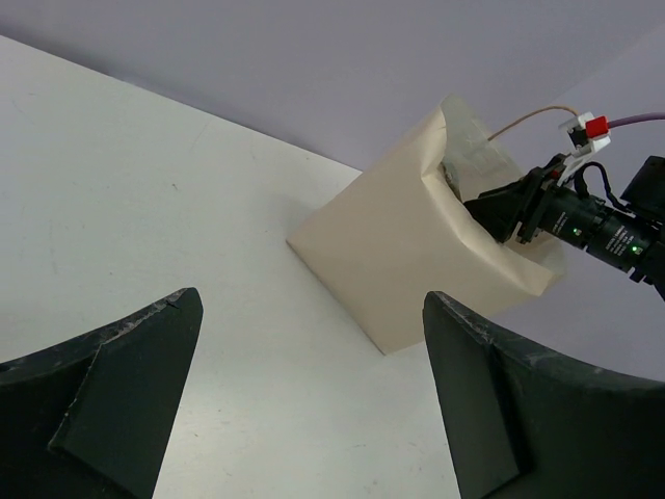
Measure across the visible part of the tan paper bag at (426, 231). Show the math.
Actual span ≈ 25.1 cm
Edges: (372, 168), (496, 311)
Span in the image = √((496 - 372)² + (311 - 168)²) = 189 px
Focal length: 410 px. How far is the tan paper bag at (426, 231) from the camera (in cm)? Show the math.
Distance from the camera = focal length × actual span / span in the image = 410 × 25.1 / 189 = 54.4 cm
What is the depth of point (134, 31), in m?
0.552
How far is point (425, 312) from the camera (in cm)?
14.7
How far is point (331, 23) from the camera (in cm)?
60.2
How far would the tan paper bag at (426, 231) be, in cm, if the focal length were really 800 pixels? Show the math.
Distance from the camera = focal length × actual span / span in the image = 800 × 25.1 / 189 = 106.2 cm
